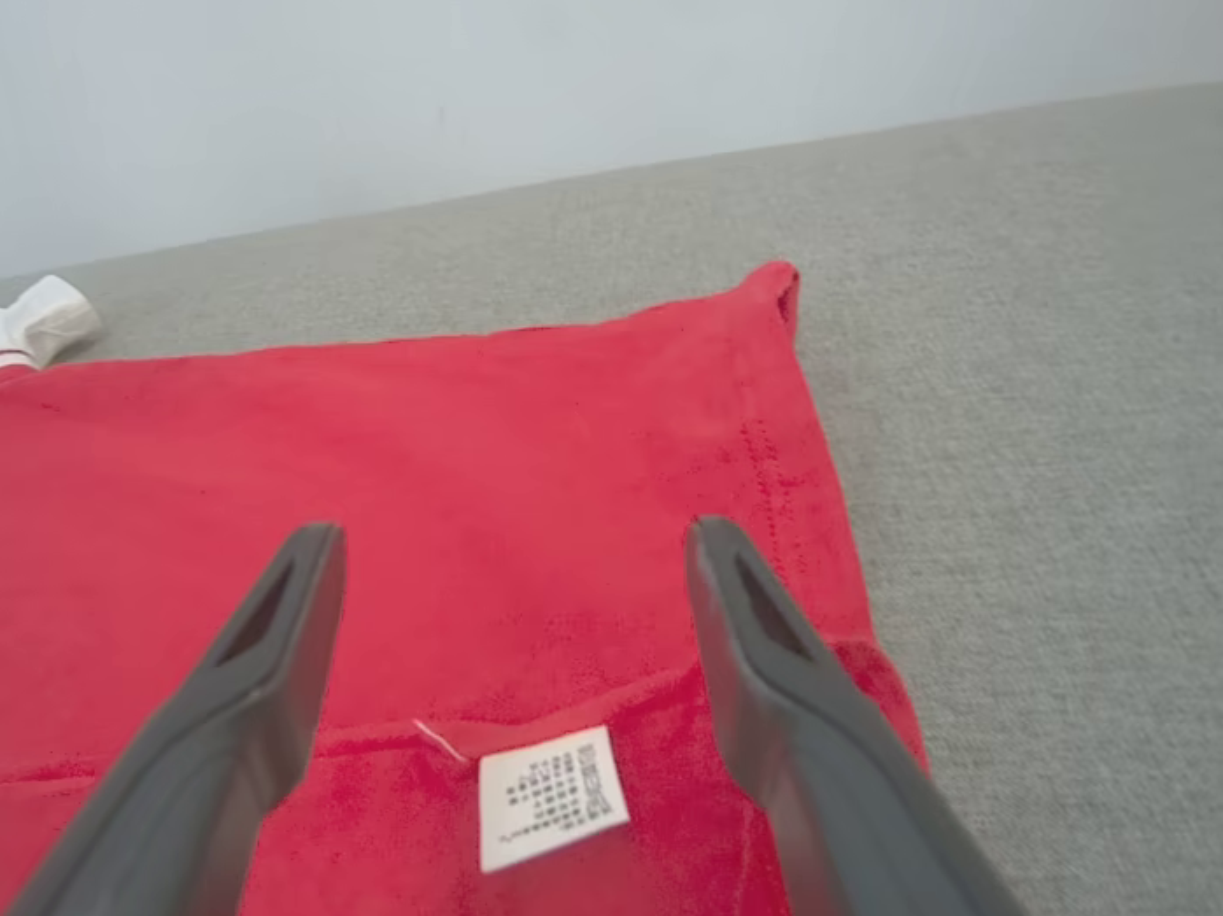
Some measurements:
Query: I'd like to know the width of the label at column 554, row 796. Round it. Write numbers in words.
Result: three centimetres
